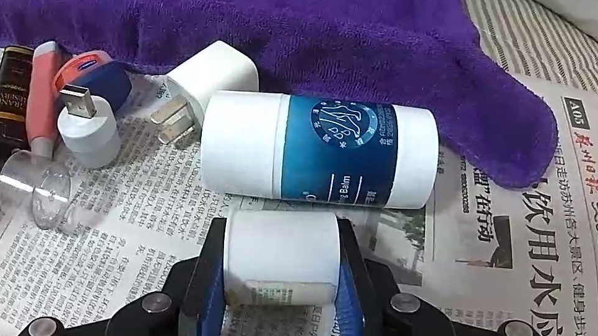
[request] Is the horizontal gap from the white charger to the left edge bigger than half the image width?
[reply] no
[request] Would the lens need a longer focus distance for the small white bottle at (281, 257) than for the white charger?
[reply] no
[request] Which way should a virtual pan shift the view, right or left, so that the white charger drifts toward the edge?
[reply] right
